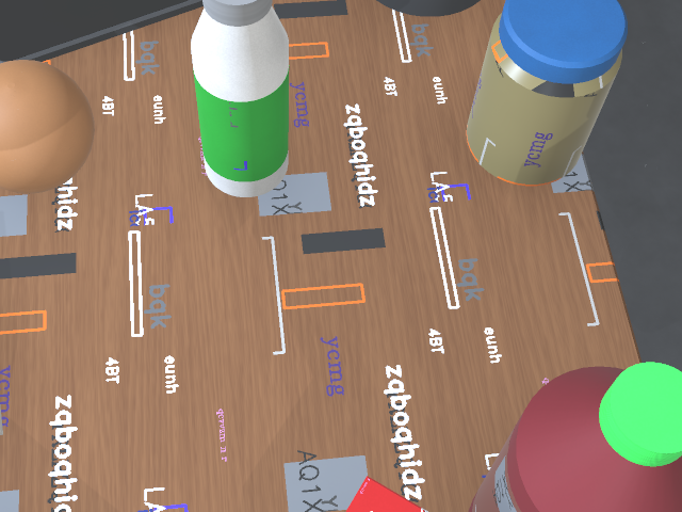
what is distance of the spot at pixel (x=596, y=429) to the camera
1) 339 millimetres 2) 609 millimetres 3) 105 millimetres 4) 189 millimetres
1
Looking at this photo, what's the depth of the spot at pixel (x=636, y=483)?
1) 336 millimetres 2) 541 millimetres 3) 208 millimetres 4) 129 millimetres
1
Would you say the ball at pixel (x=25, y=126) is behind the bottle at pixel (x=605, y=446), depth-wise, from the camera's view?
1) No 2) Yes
2
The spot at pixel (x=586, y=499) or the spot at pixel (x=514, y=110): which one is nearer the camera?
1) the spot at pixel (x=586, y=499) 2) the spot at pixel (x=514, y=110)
1
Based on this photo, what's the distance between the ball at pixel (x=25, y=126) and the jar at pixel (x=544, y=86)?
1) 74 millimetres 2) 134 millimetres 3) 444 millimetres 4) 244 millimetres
4
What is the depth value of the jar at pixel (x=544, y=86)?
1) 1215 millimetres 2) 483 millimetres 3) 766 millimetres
2
